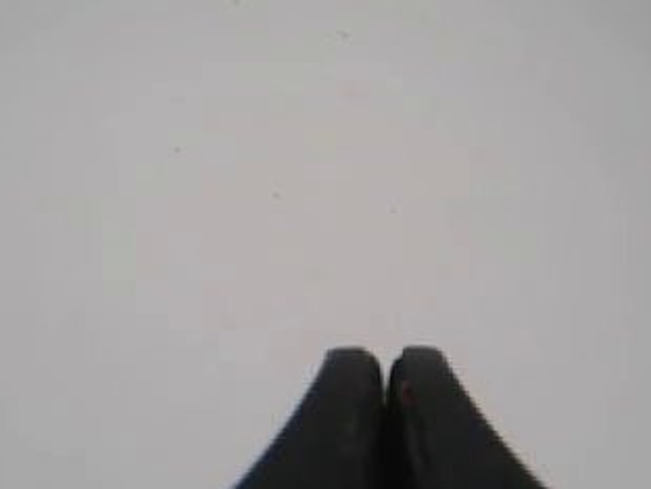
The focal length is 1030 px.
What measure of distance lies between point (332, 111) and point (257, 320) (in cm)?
16.7

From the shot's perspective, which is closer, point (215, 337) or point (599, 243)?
point (215, 337)

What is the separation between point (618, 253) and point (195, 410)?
196 mm

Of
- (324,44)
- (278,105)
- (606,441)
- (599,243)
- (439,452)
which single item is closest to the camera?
(439,452)

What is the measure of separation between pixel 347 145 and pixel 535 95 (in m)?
0.118

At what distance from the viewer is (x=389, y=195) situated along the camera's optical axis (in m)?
0.474

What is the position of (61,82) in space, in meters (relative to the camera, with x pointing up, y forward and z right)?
(0.087, 0.553, -0.141)

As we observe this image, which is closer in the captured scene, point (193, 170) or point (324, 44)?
point (193, 170)

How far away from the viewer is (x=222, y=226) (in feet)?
1.482

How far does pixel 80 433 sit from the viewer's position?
356mm

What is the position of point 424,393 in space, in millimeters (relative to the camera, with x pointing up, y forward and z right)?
(-15, 104, 10)

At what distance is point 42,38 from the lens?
59.3cm

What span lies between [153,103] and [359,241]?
0.513 feet

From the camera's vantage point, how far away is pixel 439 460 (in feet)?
0.295

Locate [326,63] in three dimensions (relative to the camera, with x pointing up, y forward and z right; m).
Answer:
(0.103, 0.579, 0.001)

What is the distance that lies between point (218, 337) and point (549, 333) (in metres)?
0.128

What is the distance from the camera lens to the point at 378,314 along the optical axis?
0.408 meters

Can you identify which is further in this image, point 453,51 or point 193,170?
point 453,51

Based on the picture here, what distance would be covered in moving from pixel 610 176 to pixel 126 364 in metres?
0.248

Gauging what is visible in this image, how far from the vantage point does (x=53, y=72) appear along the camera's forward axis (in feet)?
1.840

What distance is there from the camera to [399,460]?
9.8cm

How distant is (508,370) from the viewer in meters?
0.383

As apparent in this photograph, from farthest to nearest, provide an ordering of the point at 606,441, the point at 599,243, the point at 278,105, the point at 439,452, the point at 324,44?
1. the point at 324,44
2. the point at 278,105
3. the point at 599,243
4. the point at 606,441
5. the point at 439,452
